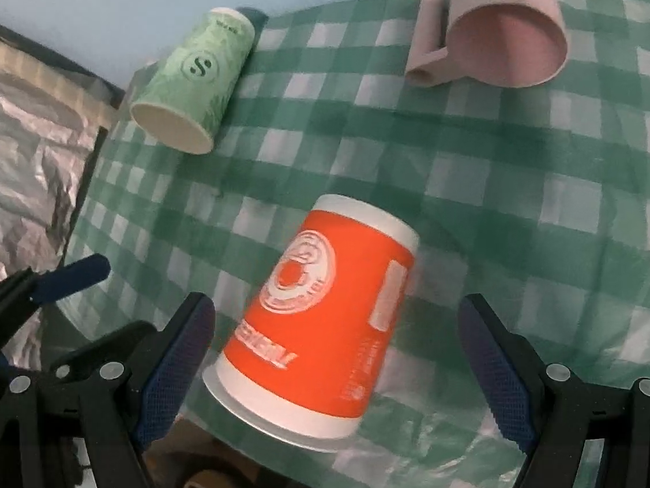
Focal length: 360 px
- Suppose the robot spins its wrist half a turn around the camera's viewing axis. Would the orange paper cup at 300,364 then appear left or right of the green cup at 181,106?
A: left
B: right
- A
- Would rotating the camera to the right push the pink mug further from the centre of view?
A: no
B: yes
- A
- Wedging a spacer between the pink mug and the orange paper cup at 300,364, should it be placed just left or right of the orange paper cup at 300,364 in the image?
A: right
B: left
- A
- Suppose a depth sensor's output is colored so far things are bright and near things are dark. Which of the orange paper cup at 300,364 or the pink mug shows up darker?
A: the pink mug
B: the orange paper cup
- B
- Suppose the image is rotated 180 degrees. Which of the green cup at 181,106 or the orange paper cup at 300,364 would end up nearer the bottom edge?
A: the green cup
B: the orange paper cup
- A
